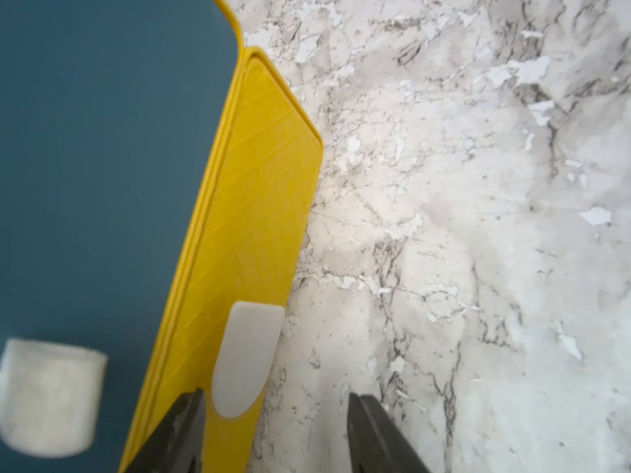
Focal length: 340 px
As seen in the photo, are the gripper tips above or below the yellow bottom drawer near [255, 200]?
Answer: below
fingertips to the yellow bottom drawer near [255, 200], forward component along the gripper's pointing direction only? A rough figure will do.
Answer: 0.04 metres
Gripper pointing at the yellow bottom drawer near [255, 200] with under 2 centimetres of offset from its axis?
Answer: no
